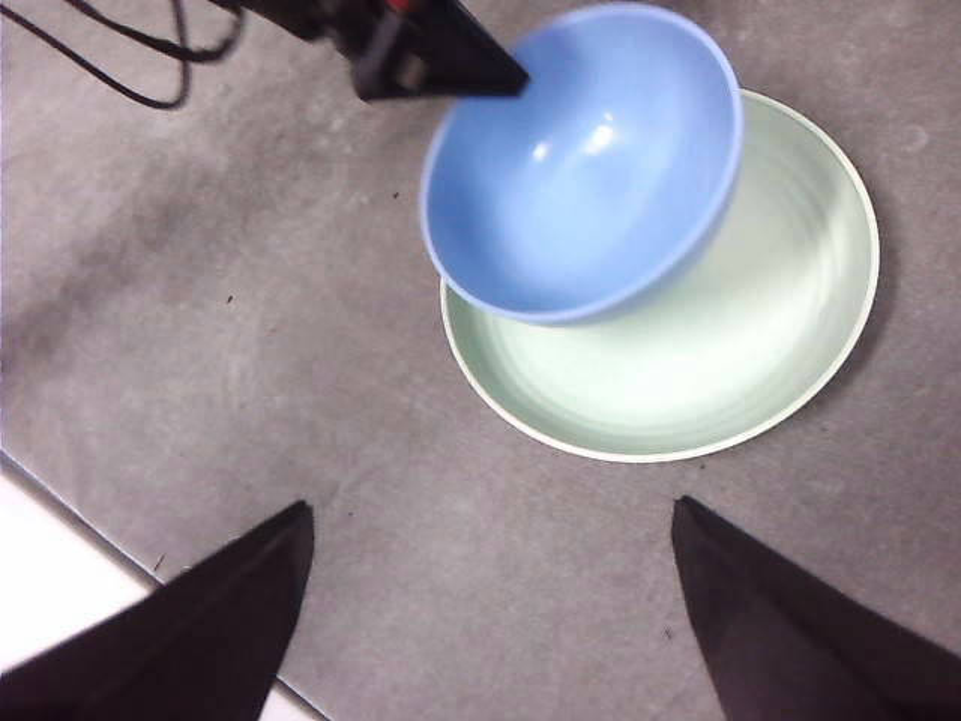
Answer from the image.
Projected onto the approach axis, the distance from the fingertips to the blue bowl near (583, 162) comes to 23.6 centimeters.
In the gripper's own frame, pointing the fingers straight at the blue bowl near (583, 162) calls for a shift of 4.4 centimeters right and 4.2 centimeters up.
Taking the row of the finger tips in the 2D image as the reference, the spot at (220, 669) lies below it.
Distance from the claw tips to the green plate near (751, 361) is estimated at 21.7 centimeters.
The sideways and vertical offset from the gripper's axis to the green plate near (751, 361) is 11.6 centimeters right and 3.9 centimeters down.
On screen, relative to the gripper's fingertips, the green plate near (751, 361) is higher.
